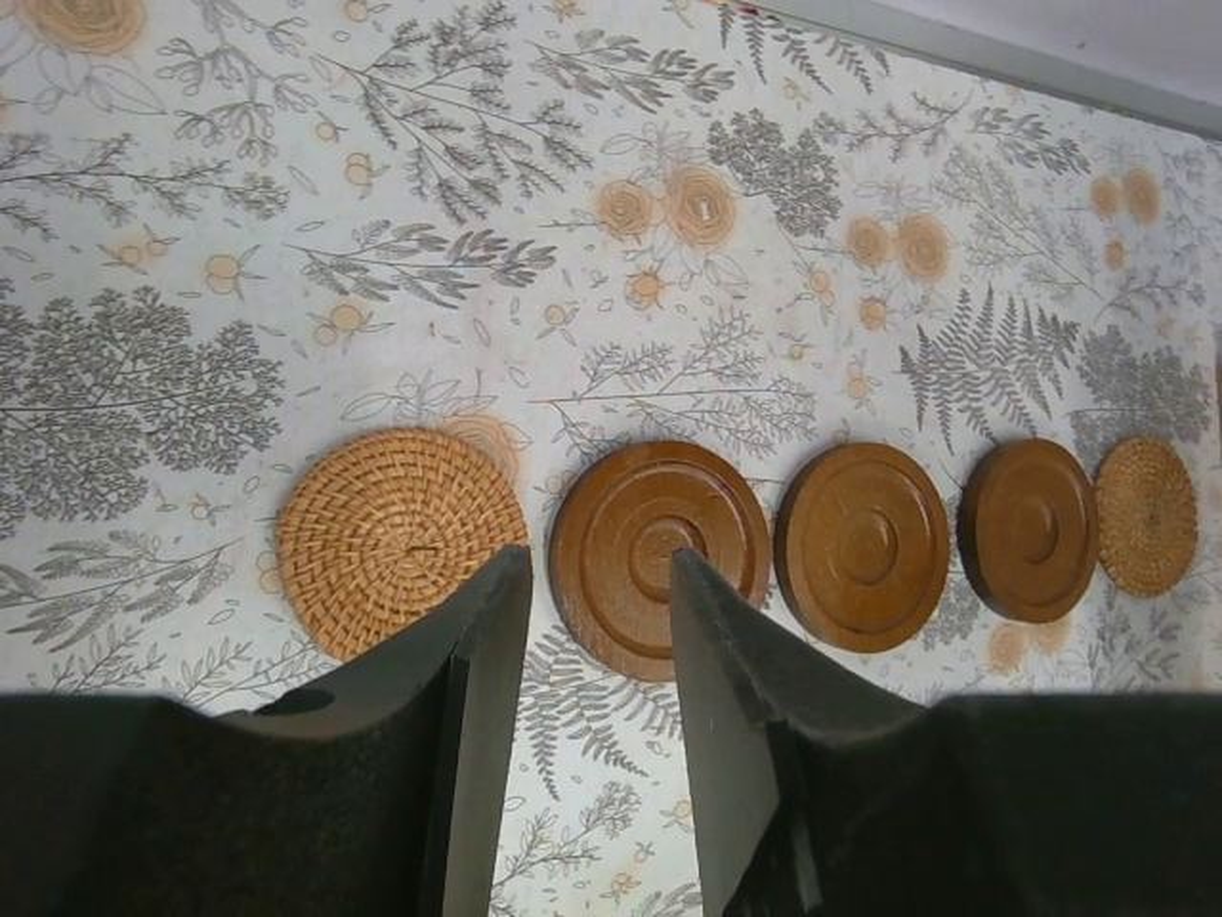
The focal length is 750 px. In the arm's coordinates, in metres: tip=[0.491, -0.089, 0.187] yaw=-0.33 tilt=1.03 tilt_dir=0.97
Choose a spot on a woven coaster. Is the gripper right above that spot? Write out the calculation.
Woven coaster: at (405, 511)
Where the gripper would land: (432, 549)
Gap right in the image: about -0.011 m
Gap up in the image: about 0.015 m
Image right, in the arm's axes = (cos(yaw), sin(yaw)) = (cos(-0.33), sin(-0.33)) = (0.946, -0.324)
Image up, in the arm's axes = (-sin(yaw), cos(yaw)) = (0.324, 0.946)
Move = gap right * image right + gap up * image up = -0.011 * (0.946, -0.324) + 0.015 * (0.324, 0.946) = (-0.006, 0.018) m
Goal = tip + move = (0.491, -0.089) + (-0.006, 0.018) = (0.485, -0.071) m
Length of the move = sqrt((-0.006)^2 + 0.018^2) = 0.019 m
Lined up (within 0.02 m)? 0.019 < 0.02, so yes
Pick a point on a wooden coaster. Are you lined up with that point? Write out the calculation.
Wooden coaster: at (652, 501)
Where the gripper would land: (432, 549)
Gap right in the image: about 0.097 m
Gap up in the image: about 0.022 m
Image right, in the arm's axes = (cos(yaw), sin(yaw)) = (cos(-0.33), sin(-0.33)) = (0.946, -0.324)
Image up, in the arm's axes = (-sin(yaw), cos(yaw)) = (0.324, 0.946)
Move = gap right * image right + gap up * image up = 0.097 * (0.946, -0.324) + 0.022 * (0.324, 0.946) = (0.099, -0.011) m
Goal = tip + move = (0.491, -0.089) + (0.099, -0.011) = (0.590, -0.100) m
Length of the move = sqrt(0.099^2 + (-0.011)^2) = 0.100 m
Lined up (within 0.02 m)? 0.100 >= 0.02, so no
